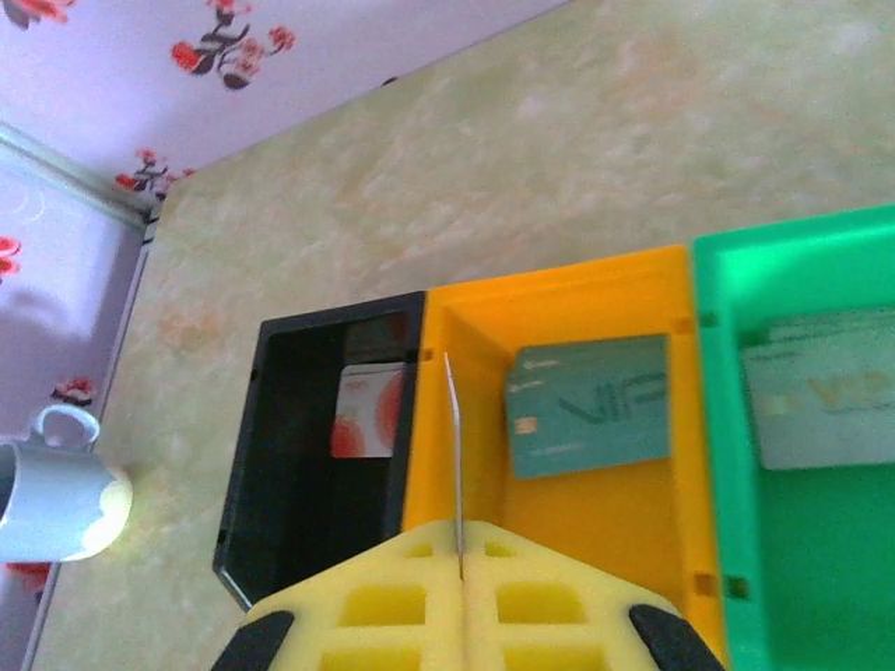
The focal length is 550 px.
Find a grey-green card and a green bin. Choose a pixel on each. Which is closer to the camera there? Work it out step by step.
Grey-green card: pixel (588, 406), depth ~ 27.6 cm
Green bin: pixel (783, 231), depth ~ 19.4 cm
Depths: 19.4 < 27.6
Answer: green bin
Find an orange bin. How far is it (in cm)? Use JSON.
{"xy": [560, 287], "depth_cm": 23.6}
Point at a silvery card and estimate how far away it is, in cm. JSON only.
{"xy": [825, 406], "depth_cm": 22.2}
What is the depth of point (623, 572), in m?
0.251
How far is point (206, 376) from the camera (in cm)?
47.5
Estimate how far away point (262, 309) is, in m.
0.465
